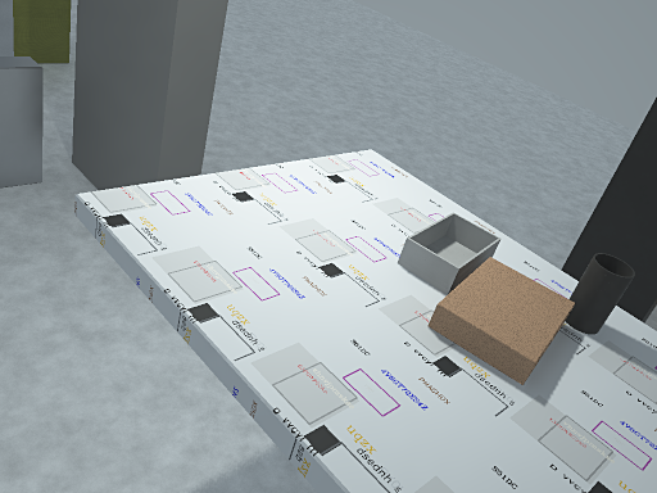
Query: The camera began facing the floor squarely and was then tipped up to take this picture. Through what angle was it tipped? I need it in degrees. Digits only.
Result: 59
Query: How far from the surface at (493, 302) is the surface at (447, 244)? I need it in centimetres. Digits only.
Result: 16
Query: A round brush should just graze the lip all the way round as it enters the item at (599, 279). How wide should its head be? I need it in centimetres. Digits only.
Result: 4
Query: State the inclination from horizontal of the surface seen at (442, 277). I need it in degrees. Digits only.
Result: 90
